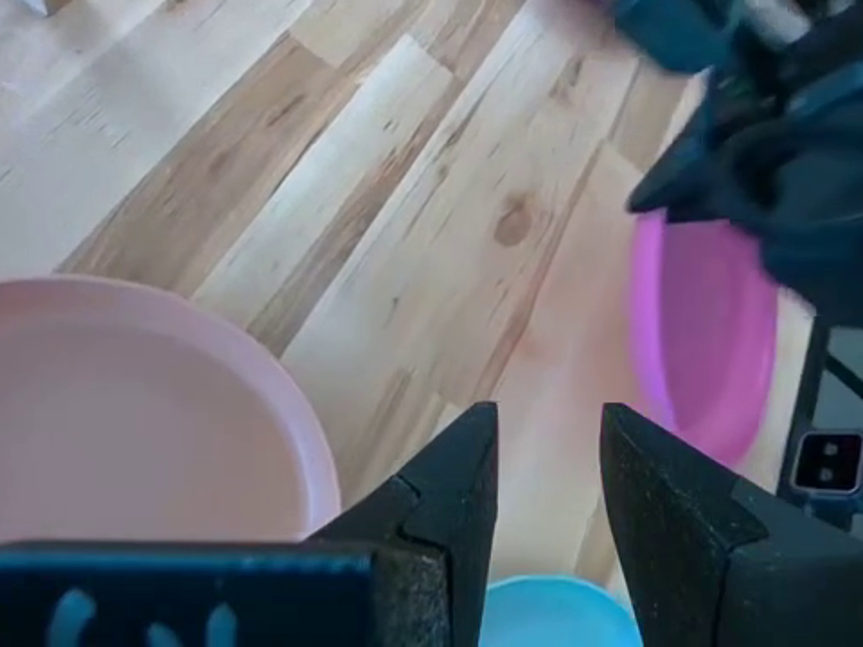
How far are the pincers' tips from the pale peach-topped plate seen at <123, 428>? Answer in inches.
7.7 in.
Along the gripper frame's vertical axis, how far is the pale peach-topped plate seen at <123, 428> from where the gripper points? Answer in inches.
2.3 in down.
